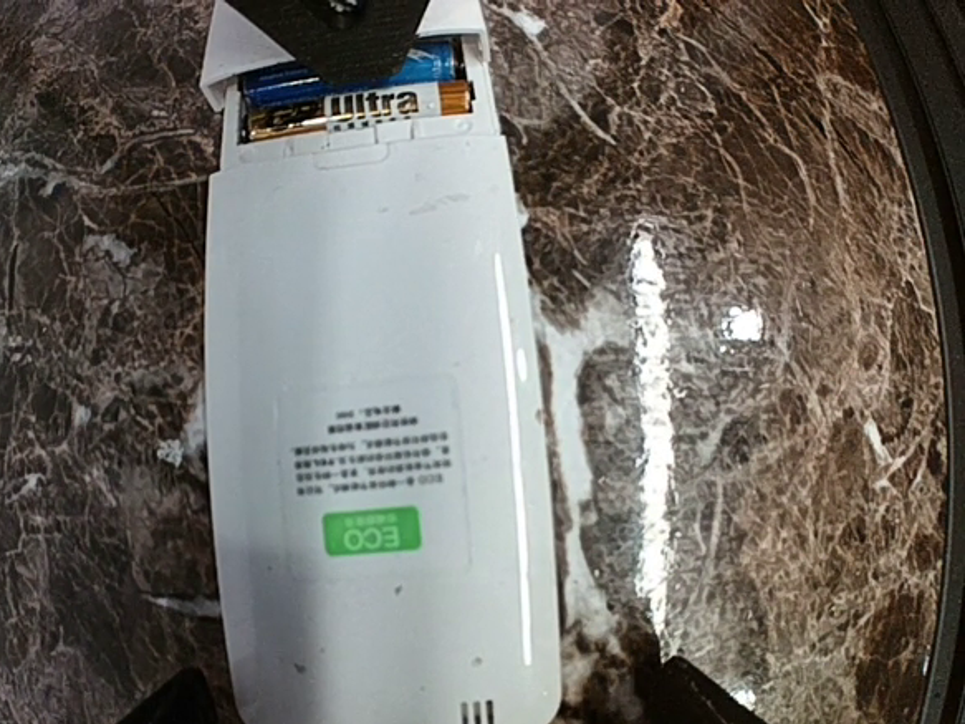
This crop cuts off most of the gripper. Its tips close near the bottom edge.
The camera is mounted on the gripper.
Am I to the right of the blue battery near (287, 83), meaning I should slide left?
Yes.
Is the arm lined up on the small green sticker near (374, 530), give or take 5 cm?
Yes.
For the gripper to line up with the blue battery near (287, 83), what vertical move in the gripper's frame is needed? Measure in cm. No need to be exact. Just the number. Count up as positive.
10
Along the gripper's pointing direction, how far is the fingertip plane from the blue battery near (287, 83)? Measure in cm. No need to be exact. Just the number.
5
